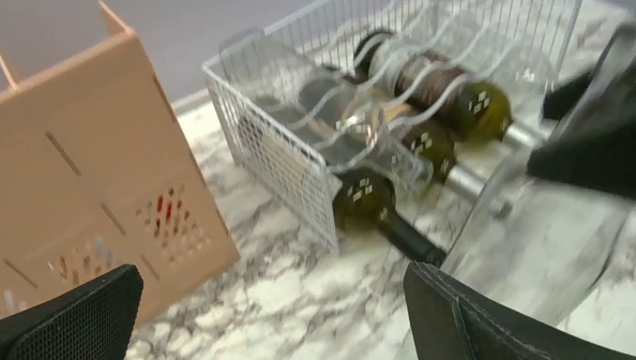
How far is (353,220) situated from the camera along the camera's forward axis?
0.457 meters

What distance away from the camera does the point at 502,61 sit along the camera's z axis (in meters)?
0.673

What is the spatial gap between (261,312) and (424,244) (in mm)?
173

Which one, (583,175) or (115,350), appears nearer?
(115,350)

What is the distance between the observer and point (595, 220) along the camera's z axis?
17.0 cm

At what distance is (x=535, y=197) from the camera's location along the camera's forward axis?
17.3cm

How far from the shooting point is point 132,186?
36.4cm

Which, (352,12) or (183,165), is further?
(352,12)

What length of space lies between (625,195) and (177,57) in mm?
634

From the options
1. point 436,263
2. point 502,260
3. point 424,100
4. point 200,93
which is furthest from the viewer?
point 200,93

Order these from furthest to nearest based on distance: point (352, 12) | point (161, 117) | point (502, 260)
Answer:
point (352, 12) → point (161, 117) → point (502, 260)

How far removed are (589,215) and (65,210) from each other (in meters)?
0.333

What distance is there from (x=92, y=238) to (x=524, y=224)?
12.74 inches

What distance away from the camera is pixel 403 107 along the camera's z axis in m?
0.514

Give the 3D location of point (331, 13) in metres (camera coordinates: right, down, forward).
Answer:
(0.020, -0.262, 0.754)

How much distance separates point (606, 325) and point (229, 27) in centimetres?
59.1

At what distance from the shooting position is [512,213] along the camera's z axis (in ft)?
0.595

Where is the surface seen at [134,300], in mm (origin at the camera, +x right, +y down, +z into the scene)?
(-57, 37, 139)

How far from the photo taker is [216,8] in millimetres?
664

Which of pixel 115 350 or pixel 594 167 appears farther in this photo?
pixel 594 167

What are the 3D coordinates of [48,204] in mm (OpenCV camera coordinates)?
(-196, 17, 326)

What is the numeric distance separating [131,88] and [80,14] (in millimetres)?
339

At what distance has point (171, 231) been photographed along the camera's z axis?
41.8 cm
